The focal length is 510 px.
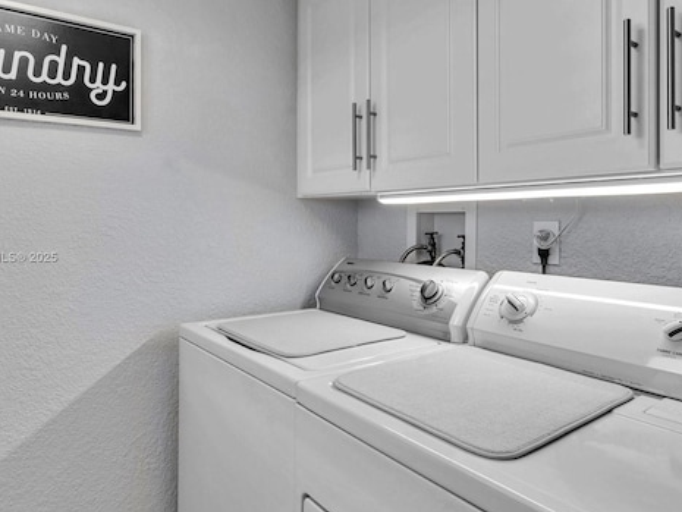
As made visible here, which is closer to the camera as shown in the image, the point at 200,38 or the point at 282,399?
the point at 282,399

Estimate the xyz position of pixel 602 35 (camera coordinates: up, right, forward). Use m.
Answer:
(0.44, 0.52, 1.02)

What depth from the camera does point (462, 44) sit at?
1.29m

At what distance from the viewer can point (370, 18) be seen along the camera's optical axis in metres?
1.58

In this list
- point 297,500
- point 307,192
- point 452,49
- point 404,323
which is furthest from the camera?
point 307,192

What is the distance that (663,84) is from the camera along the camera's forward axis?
3.10 feet

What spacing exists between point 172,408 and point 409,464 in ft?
3.99

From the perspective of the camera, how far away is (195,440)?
5.19 ft

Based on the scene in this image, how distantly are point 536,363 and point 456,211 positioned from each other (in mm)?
668

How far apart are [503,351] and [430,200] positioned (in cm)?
51

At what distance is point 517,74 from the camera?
1175 mm

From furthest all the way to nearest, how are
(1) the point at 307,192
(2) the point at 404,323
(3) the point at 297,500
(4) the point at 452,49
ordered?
(1) the point at 307,192
(2) the point at 404,323
(4) the point at 452,49
(3) the point at 297,500

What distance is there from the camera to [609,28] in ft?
3.32

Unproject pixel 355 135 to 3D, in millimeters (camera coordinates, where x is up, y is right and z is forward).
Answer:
(386, 46, 1639)

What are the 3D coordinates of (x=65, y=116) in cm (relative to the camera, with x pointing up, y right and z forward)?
(42, -83, 153)

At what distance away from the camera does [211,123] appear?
181 cm

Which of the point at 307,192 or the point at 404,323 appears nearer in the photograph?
the point at 404,323

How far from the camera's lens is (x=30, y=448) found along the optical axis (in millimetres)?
1516

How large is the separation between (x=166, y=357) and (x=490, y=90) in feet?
4.36

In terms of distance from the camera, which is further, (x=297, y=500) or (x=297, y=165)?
(x=297, y=165)

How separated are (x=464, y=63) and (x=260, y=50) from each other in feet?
2.96

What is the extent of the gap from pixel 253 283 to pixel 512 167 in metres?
1.08

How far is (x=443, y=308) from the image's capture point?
58.2 inches
